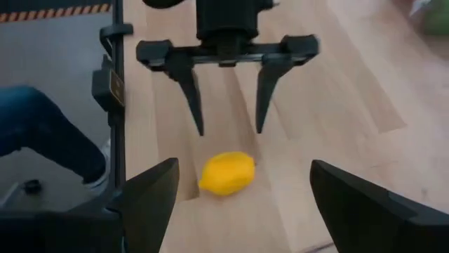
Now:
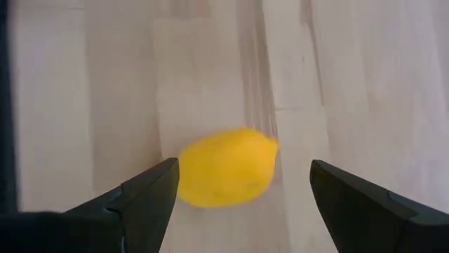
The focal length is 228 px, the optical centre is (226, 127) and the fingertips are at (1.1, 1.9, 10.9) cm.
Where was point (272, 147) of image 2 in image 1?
[251, 158]
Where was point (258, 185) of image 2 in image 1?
[246, 180]
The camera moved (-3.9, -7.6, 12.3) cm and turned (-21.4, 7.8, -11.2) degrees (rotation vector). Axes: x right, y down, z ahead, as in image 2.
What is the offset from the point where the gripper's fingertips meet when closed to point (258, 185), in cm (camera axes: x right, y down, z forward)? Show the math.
In image 1: (246, 180)
Lens distortion: small
Corrected for the turn = (246, 180) rotated by (21.4, -7.8, 11.2) degrees = (212, 94)
Shift in y = 94 - 185 = -91 px
Pixels from centre = 94 - 127 = -33 px
Depth = (focal length * move down - pixels from centre * move ahead) / shift = (228 * (-7.6) - (-33) * 12.3) / (-91) = (-1732.8 - (-405.9)) / (-91) = -1326.9 / (-91) = 14.6 cm
Right of the camera = (x - centre x) * depth / focal length = (258 - 226) * 14.6 / 228 = 2.0 cm
Down from the camera = (y - centre y) * depth / focal length = (185 - 127) * 14.6 / 228 = 3.7 cm
Offset = (right, down, depth) - fingertips = (2.0, 3.7, 14.6) - (1.1, 1.9, 10.9) = (0.9, 1.8, 3.7) cm
If I closed now, would that point be between the fingertips? no
